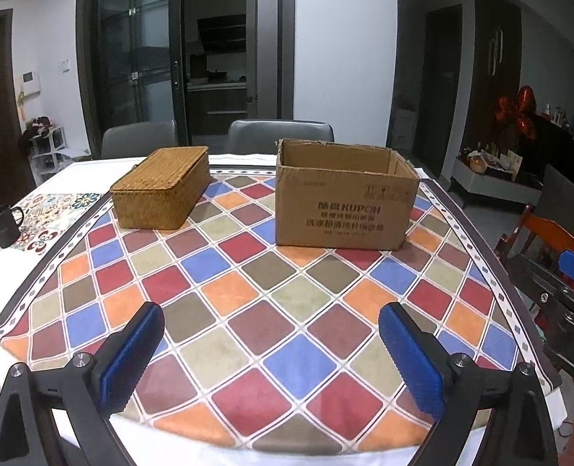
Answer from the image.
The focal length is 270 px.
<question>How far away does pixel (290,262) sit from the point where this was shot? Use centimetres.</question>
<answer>44.0 centimetres</answer>
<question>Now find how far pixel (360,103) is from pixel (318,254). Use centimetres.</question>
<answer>129.6 centimetres</answer>
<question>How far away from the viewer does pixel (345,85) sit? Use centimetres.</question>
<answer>134.5 centimetres</answer>
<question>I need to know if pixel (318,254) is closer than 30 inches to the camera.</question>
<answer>Yep</answer>
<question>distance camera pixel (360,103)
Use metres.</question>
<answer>1.405 metres</answer>
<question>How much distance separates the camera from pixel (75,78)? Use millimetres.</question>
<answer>1251 millimetres</answer>
